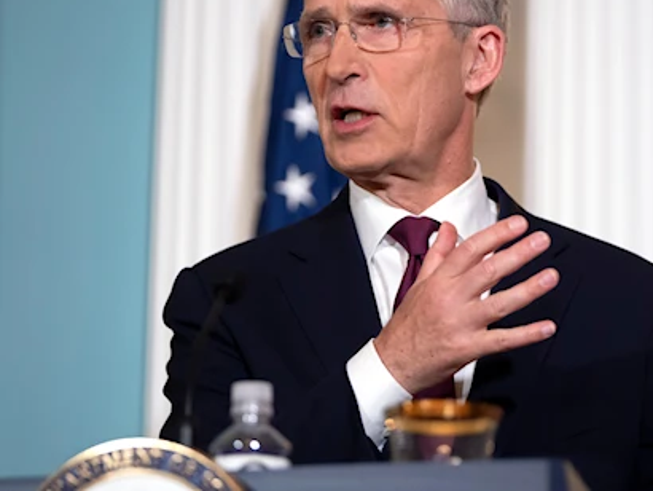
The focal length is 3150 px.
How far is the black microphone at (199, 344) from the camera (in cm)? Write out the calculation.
Edges: (235, 275), (180, 443)
Actual size parallel to the image plane ≈ 19.9 cm
Size in pixels = sqrt((235 - 180)^2 + (443 - 275)^2) = 177 px
Depth = focal length * actual size / size in pixels = 3150 * 19.9 / 177 = 354.2 cm
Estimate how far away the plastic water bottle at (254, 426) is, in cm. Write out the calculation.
Edges: (250, 380), (250, 471)
Actual size parallel to the image plane ≈ 10.3 cm
Size in pixels = 471 - 380 = 91 px
Depth = focal length * actual size / size in pixels = 3150 * 10.3 / 91 = 356.5 cm
